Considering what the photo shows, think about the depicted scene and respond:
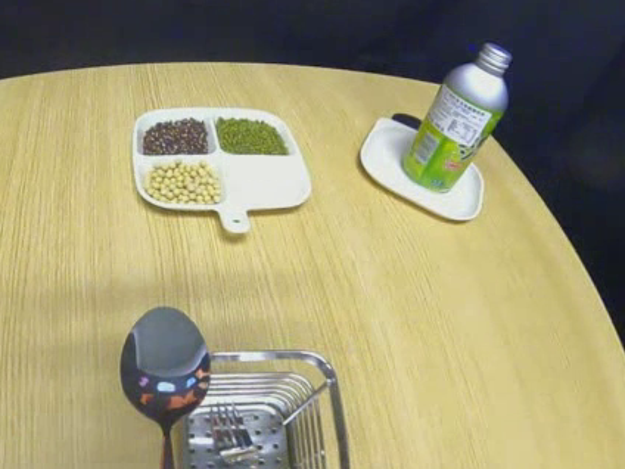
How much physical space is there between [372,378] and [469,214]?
239 mm

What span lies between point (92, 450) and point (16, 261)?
18.6 cm

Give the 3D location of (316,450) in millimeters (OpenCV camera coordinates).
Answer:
(8, 150, 272)

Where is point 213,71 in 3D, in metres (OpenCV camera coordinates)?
(-0.110, -0.247, 0.589)

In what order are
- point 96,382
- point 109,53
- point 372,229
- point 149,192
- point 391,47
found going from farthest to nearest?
1. point 391,47
2. point 109,53
3. point 372,229
4. point 149,192
5. point 96,382

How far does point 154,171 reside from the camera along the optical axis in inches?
15.94

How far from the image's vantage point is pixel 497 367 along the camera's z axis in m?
0.359

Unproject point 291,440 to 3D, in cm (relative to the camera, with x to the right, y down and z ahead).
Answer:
(-0.8, 14.4, 27.4)

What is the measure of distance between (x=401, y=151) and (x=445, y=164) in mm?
74

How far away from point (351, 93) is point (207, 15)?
0.230 meters

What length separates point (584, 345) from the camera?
1.355ft

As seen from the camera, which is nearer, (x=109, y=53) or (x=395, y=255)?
(x=395, y=255)

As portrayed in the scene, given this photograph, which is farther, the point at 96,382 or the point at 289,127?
the point at 289,127

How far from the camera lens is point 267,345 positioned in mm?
320

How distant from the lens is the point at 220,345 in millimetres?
311

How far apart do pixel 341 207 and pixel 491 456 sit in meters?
0.269

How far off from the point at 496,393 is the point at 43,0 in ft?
2.350

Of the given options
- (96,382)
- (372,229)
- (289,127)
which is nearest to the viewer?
(96,382)

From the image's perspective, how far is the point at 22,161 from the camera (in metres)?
0.410

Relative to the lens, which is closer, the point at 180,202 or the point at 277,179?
the point at 180,202

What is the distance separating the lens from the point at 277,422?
27.8 centimetres

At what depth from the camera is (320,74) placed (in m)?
0.638

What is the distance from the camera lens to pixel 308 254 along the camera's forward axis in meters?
0.391
